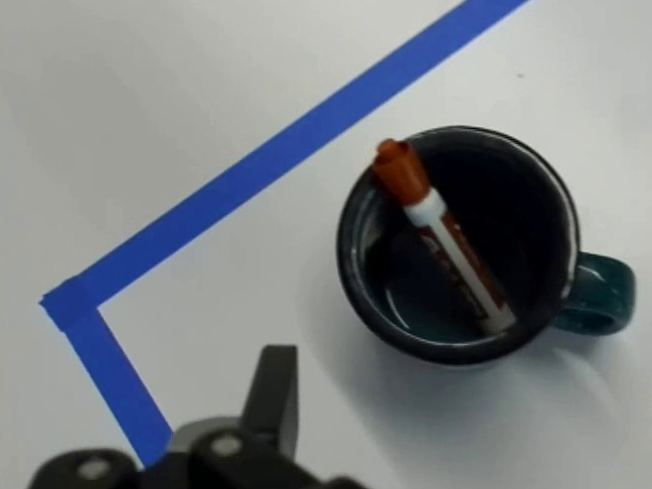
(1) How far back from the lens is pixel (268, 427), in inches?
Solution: 4.9 in
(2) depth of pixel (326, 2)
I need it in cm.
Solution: 45.6 cm
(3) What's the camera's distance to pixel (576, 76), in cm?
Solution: 41.8 cm
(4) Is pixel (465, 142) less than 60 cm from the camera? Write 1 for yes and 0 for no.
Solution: 1
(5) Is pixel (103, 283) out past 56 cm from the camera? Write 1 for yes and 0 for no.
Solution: 0
